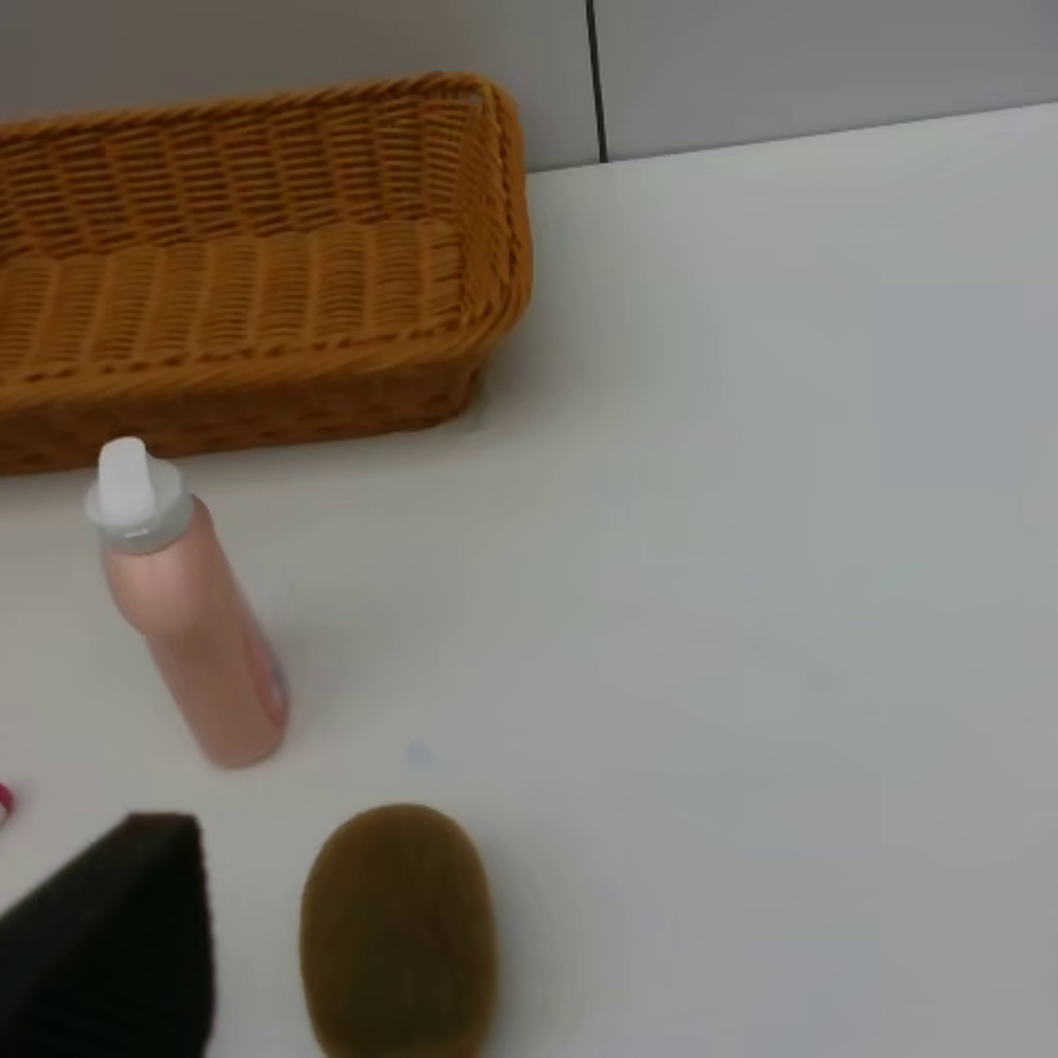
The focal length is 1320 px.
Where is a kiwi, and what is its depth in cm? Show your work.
Location: (397, 926)
Edge pixels: (300, 930), (494, 930)
Apparent size = 494 - 300 = 194 px
Actual size ≈ 5.3 cm
Depth = focal length * actual size / apparent size = 1320 * 5.3 / 194 = 36.1 cm
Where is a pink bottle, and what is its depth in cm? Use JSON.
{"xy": [192, 629], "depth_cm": 38.8}
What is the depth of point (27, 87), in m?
0.613
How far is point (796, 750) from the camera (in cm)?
43.0
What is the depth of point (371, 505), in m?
0.519
